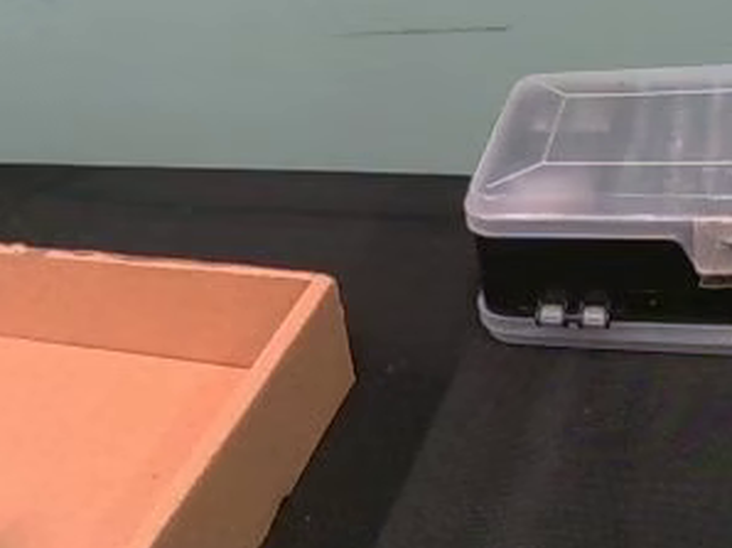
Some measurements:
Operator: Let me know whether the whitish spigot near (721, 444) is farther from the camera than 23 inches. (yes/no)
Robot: This photo doesn't show any whitish spigot.
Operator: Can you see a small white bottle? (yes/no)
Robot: No
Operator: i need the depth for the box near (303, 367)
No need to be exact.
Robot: Somewhere near 11 inches.
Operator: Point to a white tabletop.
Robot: I can't answer that: there isn't a white tabletop in the photo.
